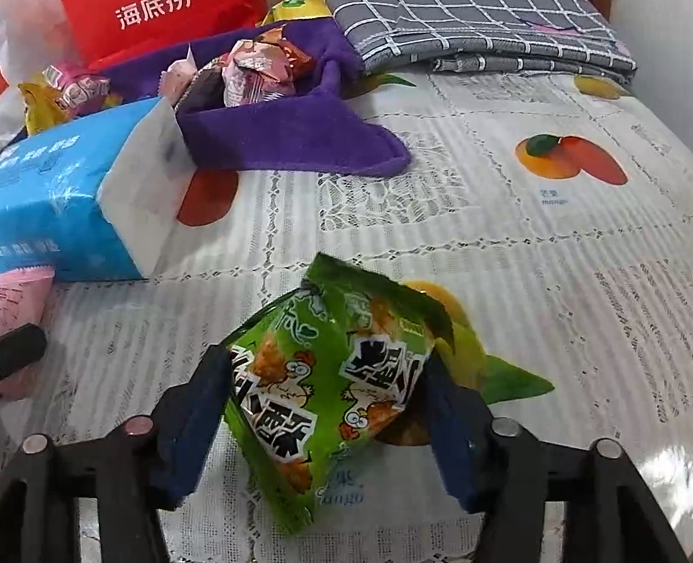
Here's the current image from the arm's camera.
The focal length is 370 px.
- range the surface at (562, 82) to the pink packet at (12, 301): 17.5 inches
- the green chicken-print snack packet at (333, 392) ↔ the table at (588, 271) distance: 5.1 inches
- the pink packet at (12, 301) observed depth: 5.4 inches
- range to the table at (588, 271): 5.7 inches
